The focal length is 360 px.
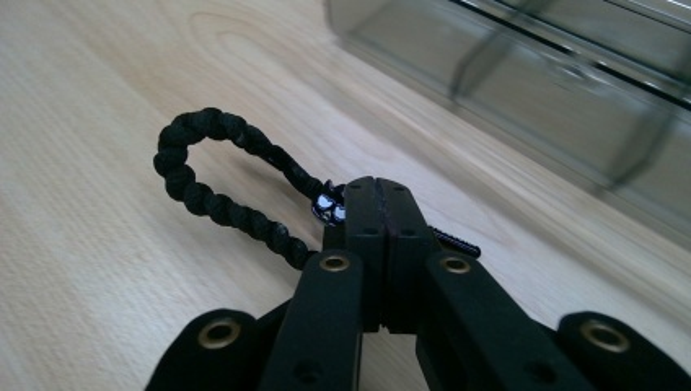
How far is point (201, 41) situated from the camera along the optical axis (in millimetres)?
163

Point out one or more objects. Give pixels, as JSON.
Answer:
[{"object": "bracelet", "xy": [220, 175]}]

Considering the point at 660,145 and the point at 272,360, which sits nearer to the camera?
the point at 272,360

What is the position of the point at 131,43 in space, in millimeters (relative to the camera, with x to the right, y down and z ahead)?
(-100, -71, 164)

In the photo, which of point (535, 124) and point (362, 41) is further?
point (362, 41)

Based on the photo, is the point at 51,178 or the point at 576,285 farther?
the point at 51,178

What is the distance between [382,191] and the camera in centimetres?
9.5

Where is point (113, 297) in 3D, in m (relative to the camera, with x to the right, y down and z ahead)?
(-0.071, 0.031, 0.108)

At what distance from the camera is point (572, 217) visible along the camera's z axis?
0.117 m

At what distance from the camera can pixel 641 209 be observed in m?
0.117

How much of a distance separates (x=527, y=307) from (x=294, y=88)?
116 mm

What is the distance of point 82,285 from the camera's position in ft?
0.361

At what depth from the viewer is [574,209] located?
0.118m

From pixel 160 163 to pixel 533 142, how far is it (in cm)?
12.4

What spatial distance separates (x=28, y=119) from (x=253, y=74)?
3.67 inches

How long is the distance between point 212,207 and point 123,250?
48mm

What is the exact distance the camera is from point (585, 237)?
0.372 feet

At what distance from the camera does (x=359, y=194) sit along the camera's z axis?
0.093 metres
